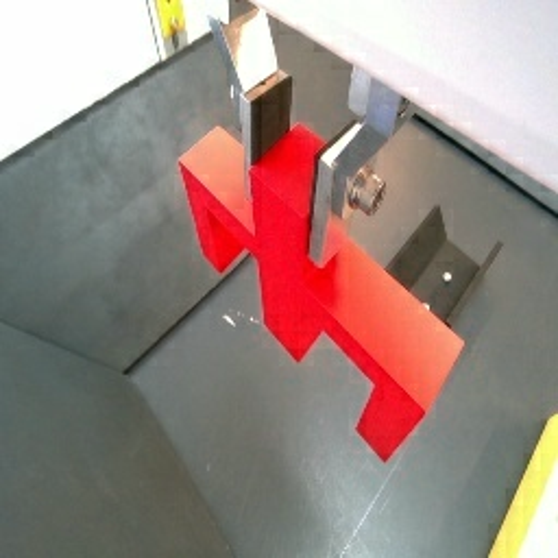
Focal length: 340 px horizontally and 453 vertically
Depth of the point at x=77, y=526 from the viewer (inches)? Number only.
9.8

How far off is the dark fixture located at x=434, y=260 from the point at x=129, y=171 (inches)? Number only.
15.4

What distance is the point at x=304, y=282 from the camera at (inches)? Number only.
6.5

